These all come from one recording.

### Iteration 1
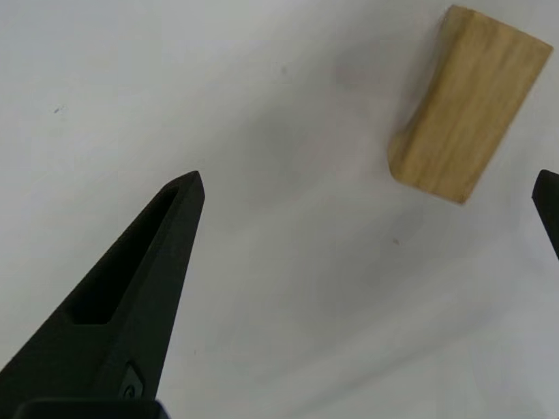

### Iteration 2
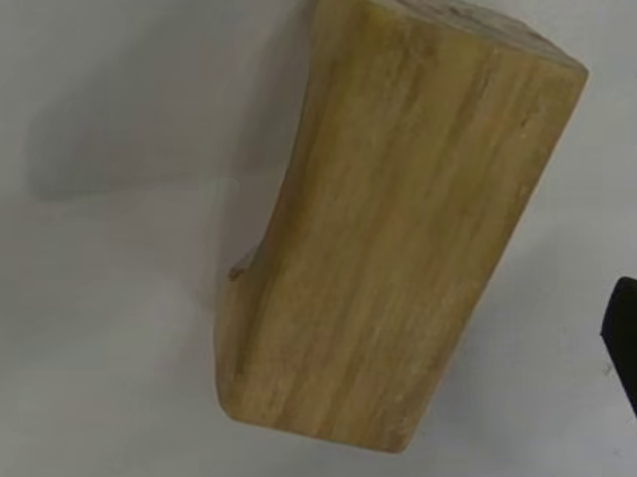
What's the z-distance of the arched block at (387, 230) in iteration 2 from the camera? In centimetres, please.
11.6 centimetres.
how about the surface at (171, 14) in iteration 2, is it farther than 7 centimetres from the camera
Yes.
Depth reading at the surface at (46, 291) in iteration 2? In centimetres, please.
14.9 centimetres.
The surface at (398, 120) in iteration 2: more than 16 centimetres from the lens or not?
No.
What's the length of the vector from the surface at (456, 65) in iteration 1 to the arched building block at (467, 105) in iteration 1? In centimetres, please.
1.3 centimetres.
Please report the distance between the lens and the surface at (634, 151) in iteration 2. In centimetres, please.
15.2 centimetres.
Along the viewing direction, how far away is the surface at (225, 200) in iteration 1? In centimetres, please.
20.1 centimetres.
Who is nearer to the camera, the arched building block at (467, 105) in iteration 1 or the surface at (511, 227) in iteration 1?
The arched building block at (467, 105) in iteration 1.
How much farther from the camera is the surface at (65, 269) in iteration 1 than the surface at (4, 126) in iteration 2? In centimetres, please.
9.6 centimetres.
